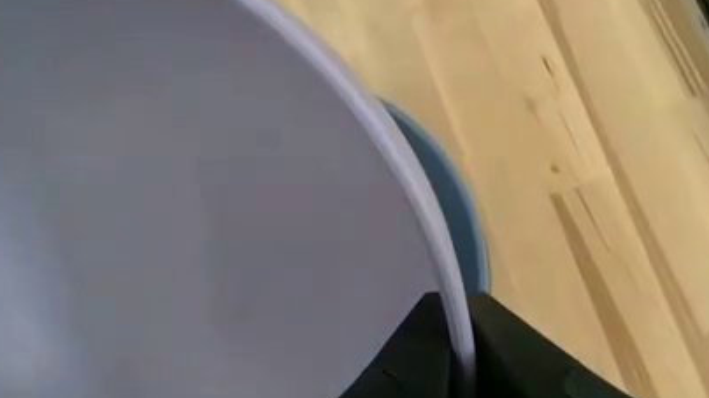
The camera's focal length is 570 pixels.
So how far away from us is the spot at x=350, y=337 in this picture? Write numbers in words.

Four inches.

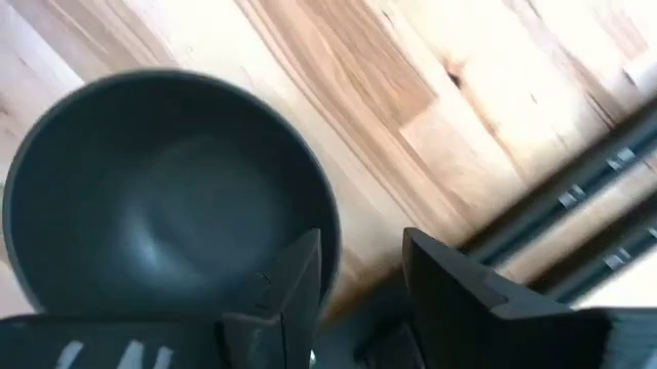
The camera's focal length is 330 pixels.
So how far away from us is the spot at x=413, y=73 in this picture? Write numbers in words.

Eight inches.

